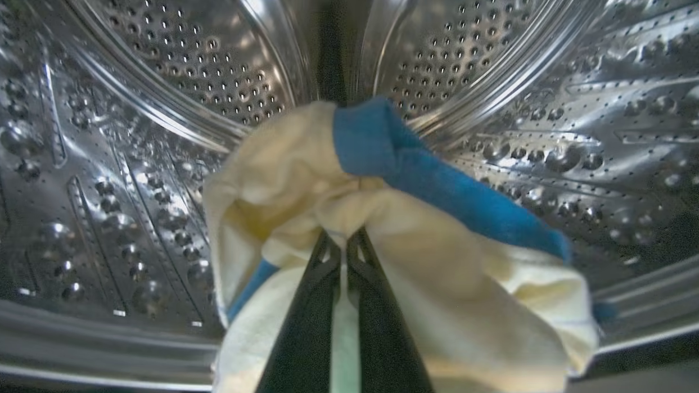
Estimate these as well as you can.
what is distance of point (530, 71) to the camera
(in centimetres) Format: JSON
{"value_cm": 22.7}
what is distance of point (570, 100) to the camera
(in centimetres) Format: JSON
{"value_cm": 20.2}
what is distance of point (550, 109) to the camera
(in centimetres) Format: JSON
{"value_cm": 21.1}
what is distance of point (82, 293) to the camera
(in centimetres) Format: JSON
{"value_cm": 15.0}
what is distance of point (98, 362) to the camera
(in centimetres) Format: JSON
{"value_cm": 11.3}
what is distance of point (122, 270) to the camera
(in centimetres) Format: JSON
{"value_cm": 17.2}
